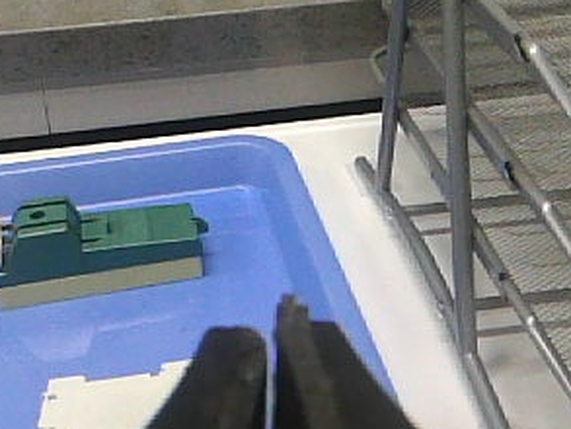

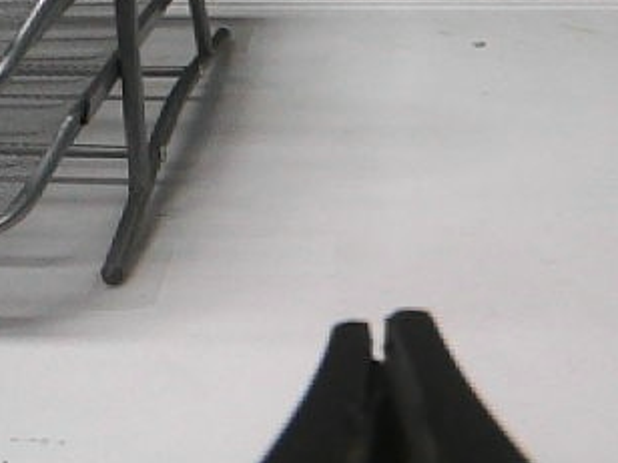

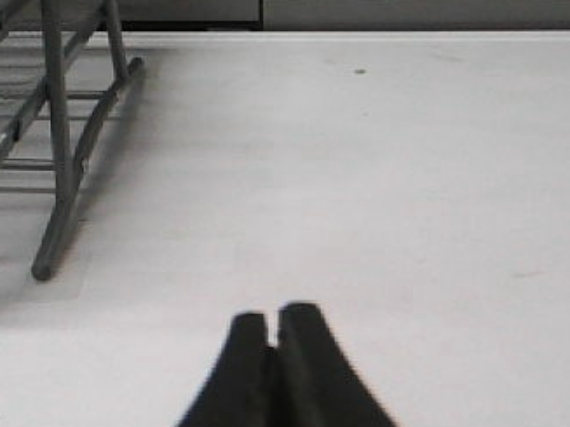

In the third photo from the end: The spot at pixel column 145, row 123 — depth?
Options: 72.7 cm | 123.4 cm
72.7 cm

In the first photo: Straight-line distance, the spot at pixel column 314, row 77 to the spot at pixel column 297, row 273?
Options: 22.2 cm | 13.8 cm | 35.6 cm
22.2 cm

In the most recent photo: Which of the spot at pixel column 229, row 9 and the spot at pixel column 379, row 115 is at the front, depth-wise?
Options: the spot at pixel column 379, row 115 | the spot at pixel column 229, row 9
the spot at pixel column 379, row 115

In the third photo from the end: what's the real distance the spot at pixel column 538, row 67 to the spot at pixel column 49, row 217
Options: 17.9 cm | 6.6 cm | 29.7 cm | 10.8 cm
29.7 cm

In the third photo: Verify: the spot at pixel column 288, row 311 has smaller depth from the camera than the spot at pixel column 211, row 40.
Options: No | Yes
Yes

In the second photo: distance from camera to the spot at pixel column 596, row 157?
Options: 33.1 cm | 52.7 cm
52.7 cm

